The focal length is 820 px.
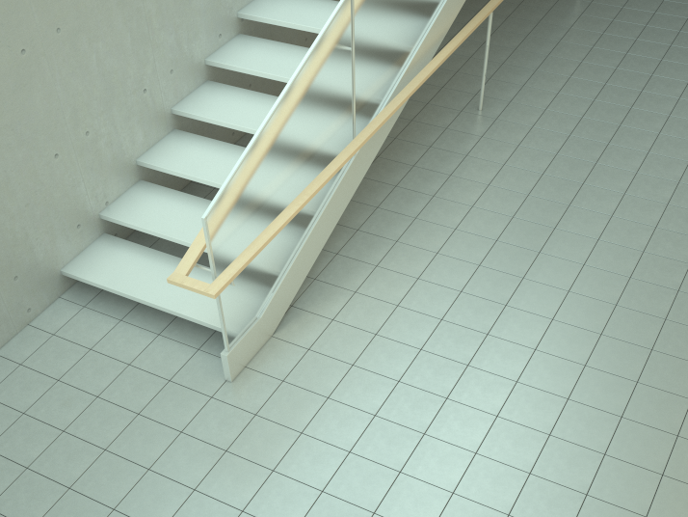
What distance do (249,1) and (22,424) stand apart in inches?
154

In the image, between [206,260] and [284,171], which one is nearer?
[284,171]

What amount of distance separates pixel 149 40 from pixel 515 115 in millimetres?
3181

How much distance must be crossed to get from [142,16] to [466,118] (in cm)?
291

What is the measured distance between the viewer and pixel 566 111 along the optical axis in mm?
7645

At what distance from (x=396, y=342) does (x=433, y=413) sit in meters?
0.66

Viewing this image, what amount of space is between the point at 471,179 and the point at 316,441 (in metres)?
2.94

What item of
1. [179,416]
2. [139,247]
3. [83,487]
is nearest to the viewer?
[83,487]

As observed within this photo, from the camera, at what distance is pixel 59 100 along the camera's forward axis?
5.49 m

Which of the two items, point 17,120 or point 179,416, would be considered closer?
point 179,416

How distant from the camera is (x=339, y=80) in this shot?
17.8 ft

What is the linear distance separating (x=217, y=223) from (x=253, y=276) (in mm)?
591

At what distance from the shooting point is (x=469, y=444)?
4639 millimetres

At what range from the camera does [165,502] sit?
14.3ft

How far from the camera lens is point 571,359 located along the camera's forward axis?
17.0ft

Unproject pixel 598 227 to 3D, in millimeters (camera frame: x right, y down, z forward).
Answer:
(1858, -200, 6290)

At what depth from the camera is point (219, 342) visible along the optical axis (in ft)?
17.7

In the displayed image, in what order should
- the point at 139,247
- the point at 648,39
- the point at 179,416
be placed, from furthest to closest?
1. the point at 648,39
2. the point at 139,247
3. the point at 179,416

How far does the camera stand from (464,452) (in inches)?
181

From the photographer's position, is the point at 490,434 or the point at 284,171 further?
the point at 284,171

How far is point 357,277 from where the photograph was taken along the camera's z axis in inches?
232

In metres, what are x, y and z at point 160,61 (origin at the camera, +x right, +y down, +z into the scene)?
(-1.31, -1.34, 6.30)

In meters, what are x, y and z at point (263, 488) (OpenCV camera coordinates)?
(-0.45, 1.26, 4.41)
